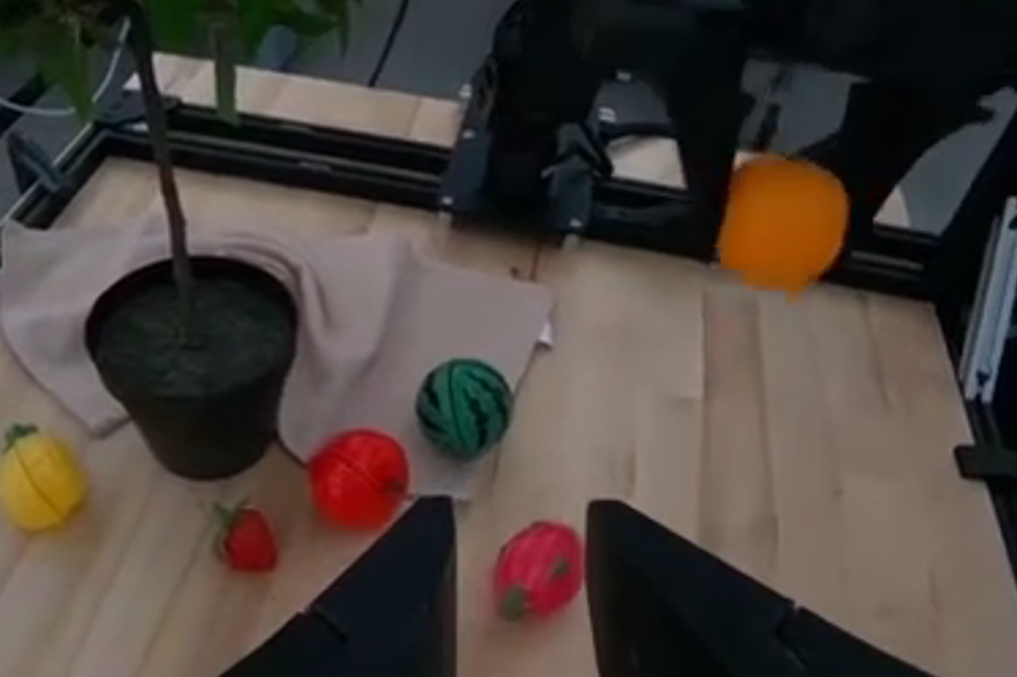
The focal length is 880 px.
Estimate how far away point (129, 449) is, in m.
0.563
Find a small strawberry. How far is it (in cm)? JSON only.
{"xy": [248, 550], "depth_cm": 50.2}
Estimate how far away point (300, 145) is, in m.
0.788
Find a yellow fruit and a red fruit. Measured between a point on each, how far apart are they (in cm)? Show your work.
Yellow fruit: at (42, 482), depth ≈ 49.9 cm
Red fruit: at (537, 575), depth ≈ 47.8 cm
Gap in the image plane ≈ 28.3 cm
Depth gap = 49.9 − 47.8 = 2.1 cm
Straight-line distance = √(gap in the image plane² + depth gap²) = √(28.3² + 2.1²) = 28.4 cm
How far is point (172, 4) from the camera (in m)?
0.313
